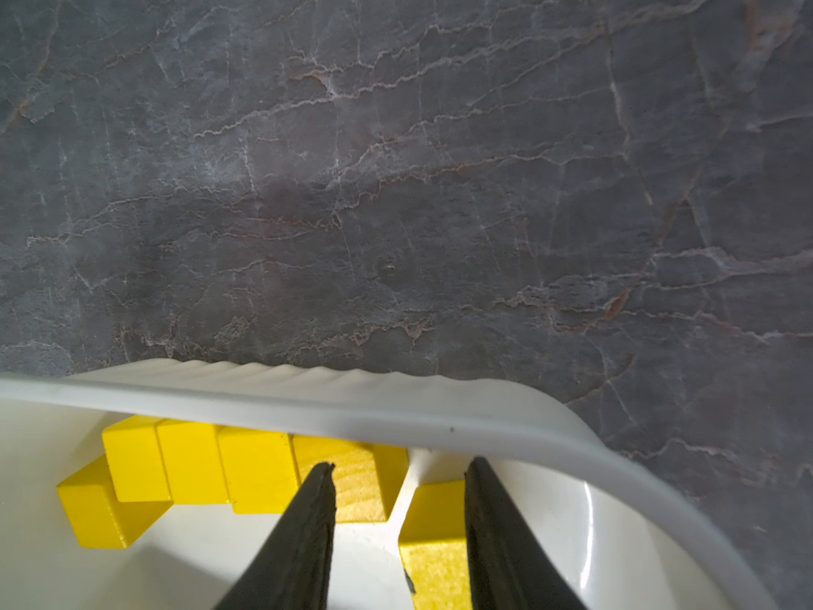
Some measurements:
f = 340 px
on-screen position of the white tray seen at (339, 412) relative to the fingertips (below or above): Above.
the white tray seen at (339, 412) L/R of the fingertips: Left.
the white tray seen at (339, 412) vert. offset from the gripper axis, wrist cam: 1.4 inches up.
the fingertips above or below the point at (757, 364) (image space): Below.
